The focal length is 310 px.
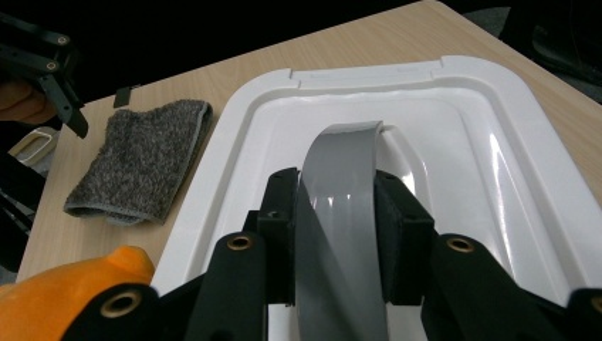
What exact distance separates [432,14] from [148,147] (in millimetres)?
450

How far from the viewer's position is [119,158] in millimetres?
308

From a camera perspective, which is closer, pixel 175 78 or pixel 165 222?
pixel 165 222

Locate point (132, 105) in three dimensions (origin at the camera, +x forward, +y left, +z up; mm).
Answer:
(440, 241, 92)

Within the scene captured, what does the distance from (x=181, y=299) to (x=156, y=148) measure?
292mm

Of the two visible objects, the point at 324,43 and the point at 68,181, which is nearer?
the point at 68,181

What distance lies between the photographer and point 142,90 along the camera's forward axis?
0.461 metres

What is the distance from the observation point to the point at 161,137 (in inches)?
12.97

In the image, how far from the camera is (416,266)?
0.069m

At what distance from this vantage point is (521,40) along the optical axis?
4.318ft

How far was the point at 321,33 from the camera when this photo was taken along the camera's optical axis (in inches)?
19.28

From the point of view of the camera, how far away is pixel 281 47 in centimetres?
47.8

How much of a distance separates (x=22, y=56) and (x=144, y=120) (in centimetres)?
16.1

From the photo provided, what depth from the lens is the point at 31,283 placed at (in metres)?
0.179

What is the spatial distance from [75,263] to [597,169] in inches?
16.51

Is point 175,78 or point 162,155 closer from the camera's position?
point 162,155

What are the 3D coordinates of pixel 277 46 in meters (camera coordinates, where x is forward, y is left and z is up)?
(0.484, 0.037, 0.195)

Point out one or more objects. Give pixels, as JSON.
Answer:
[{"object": "white lid", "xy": [497, 185]}]
